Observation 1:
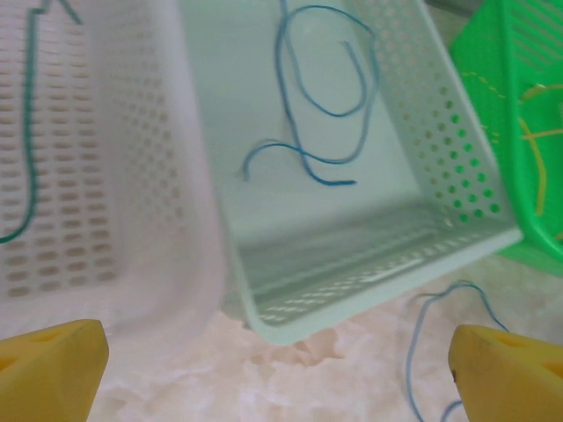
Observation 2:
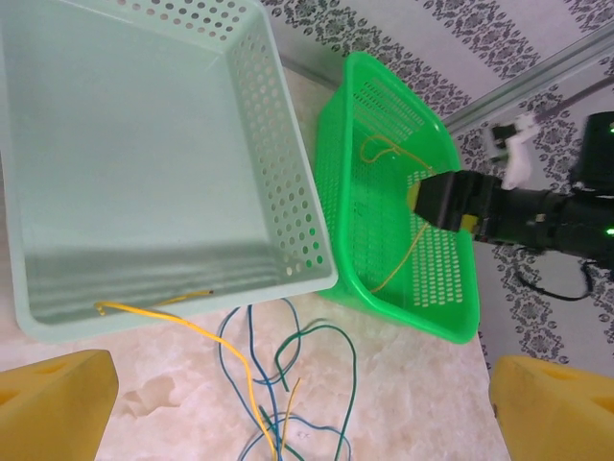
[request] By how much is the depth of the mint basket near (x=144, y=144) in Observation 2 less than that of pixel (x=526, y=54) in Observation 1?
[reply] 0.125 m
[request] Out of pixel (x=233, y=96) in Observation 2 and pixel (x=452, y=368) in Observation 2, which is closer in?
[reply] Pixel (x=233, y=96) in Observation 2
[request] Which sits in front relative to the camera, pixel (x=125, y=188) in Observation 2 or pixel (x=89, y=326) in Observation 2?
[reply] Pixel (x=89, y=326) in Observation 2
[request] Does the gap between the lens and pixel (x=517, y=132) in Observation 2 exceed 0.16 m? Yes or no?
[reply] Yes
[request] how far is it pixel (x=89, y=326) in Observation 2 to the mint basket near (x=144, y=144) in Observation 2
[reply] 0.208 m
